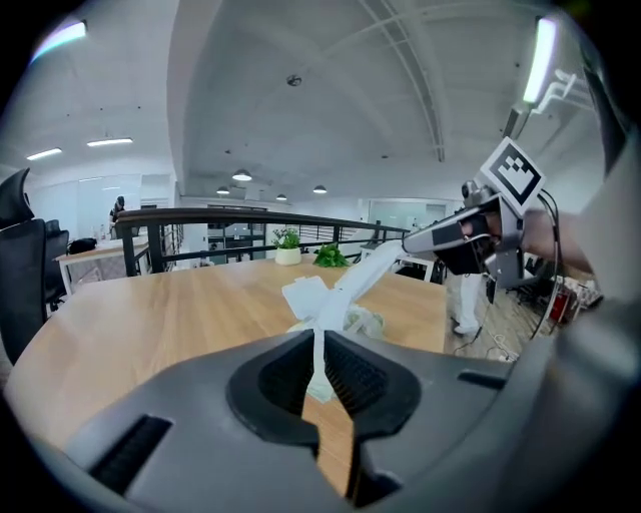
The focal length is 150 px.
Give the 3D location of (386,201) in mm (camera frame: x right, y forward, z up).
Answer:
(2457, 5200, 1991)

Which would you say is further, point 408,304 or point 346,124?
point 346,124

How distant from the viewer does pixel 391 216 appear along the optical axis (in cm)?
520.0

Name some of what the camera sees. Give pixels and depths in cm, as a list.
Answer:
- wet wipe (379,263): 19.5 cm

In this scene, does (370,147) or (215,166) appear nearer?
(370,147)

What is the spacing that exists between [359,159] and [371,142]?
0.950 m

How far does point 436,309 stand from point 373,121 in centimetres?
409.7

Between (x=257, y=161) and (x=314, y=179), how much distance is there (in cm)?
242.3

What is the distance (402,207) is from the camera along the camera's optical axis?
4.936 meters

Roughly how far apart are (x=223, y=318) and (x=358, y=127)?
4374mm

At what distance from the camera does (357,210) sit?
550.9 centimetres

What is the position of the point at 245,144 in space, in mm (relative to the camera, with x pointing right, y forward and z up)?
(-2090, 3490, 3140)

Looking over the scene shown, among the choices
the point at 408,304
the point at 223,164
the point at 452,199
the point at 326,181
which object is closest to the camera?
the point at 408,304

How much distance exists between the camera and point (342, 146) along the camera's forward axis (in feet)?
12.651

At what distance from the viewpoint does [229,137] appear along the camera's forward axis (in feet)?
10.052

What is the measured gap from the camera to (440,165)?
3.667 metres

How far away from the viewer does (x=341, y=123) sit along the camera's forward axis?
290.8 centimetres

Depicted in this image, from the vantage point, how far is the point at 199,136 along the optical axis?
2.687 m
